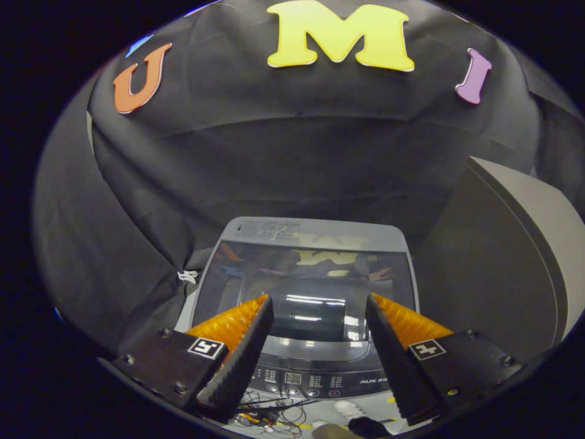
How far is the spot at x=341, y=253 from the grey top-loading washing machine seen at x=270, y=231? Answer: Approx. 13.1 cm
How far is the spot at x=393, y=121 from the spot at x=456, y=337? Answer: Approx. 56.3 cm
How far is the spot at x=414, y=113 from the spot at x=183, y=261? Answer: Approx. 128.6 cm
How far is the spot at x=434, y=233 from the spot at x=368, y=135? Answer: Approx. 34.9 cm
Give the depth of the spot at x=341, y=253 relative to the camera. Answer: Approx. 31.4 cm
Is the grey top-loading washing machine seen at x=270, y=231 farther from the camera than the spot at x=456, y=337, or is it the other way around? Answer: The grey top-loading washing machine seen at x=270, y=231
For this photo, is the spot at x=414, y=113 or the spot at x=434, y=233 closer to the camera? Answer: The spot at x=434, y=233
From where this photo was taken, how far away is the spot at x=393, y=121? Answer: Approx. 42.1 cm
